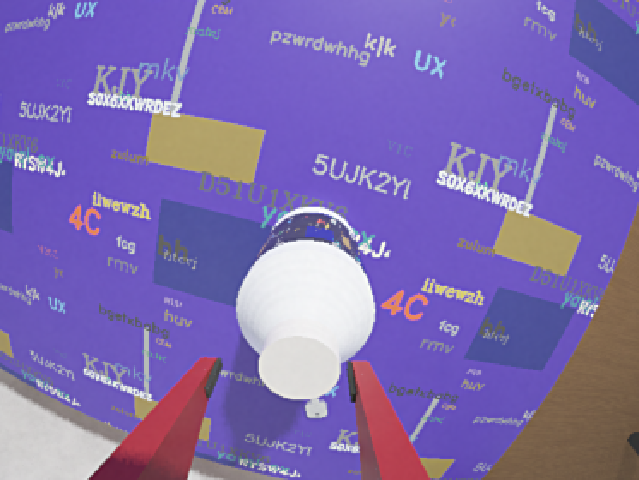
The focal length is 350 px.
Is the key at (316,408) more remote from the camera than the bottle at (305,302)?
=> Yes
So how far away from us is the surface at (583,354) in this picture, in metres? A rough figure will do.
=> Approx. 1.22 m
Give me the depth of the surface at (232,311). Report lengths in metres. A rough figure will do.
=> Approx. 0.26 m
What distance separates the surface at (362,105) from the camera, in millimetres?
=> Approx. 220 mm
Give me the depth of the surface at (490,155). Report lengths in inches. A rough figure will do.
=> Approx. 9 in
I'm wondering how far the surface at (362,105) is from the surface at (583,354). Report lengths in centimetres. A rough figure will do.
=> Approx. 166 cm
